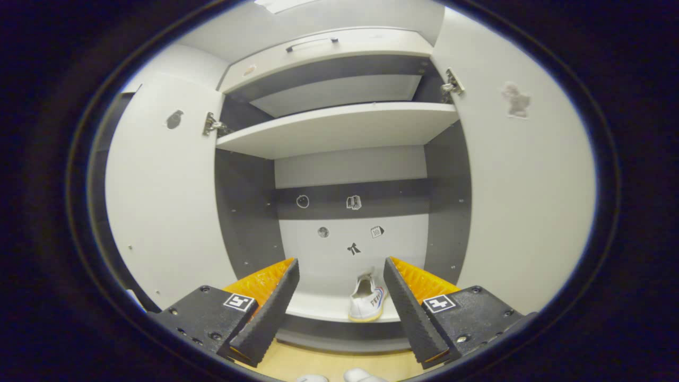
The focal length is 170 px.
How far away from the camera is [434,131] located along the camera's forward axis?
0.318 m

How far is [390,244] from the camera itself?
48.1cm

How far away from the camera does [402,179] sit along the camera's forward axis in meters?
0.467

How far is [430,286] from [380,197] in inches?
15.81

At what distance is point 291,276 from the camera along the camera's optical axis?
0.123 metres

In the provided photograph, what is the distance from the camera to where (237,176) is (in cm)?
37.2

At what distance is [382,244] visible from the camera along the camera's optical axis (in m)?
0.485

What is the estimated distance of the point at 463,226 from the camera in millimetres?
245

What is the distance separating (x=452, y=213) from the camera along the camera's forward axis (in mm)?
301

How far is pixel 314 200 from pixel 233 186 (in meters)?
0.249

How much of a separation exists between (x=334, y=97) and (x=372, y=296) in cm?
59.9

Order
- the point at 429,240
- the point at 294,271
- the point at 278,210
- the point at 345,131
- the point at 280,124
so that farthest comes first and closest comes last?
1. the point at 278,210
2. the point at 429,240
3. the point at 345,131
4. the point at 280,124
5. the point at 294,271

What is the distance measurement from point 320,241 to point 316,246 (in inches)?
1.01

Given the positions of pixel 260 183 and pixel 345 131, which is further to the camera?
pixel 260 183

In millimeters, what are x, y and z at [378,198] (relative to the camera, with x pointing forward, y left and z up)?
(483, -108, -9)

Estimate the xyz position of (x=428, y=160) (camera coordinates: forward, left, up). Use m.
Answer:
(0.428, -0.248, 0.112)

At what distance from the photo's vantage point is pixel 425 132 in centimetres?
33.6

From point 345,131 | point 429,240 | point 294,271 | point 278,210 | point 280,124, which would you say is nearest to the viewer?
point 294,271

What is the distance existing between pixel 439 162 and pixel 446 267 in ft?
0.934

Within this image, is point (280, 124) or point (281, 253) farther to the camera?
point (281, 253)

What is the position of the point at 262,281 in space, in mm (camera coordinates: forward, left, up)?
(99, 58, -72)

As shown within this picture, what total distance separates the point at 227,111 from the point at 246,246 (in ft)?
1.311

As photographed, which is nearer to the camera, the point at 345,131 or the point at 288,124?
the point at 288,124
